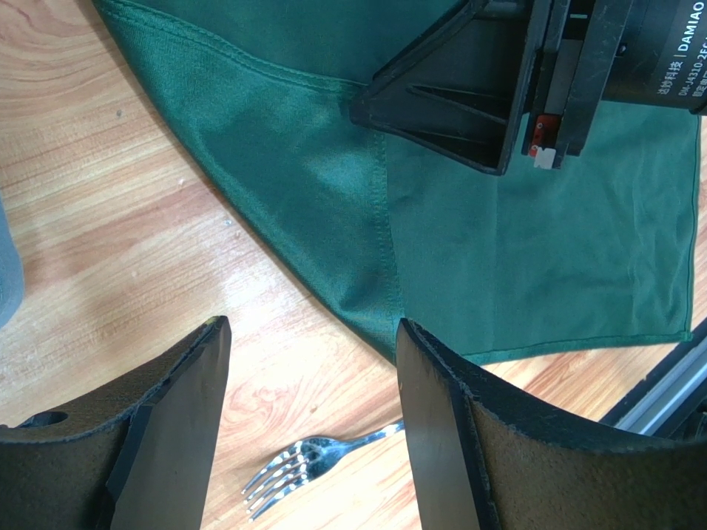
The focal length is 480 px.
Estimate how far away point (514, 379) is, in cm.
31.7
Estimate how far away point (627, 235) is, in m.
0.363
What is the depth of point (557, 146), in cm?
18.1
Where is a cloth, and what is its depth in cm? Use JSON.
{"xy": [533, 259], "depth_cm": 31.8}
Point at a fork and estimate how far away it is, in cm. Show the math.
Pixel: (310, 457)
Edge pixels: (306, 437), (327, 472)
Size in the image = √((327 − 306)² + (472 − 437)²) = 41 px
Physical size ≈ 2.2 cm
Distance from the camera = focal length × physical size / size in the image = 480 × 2.2 / 41 = 25.8 cm
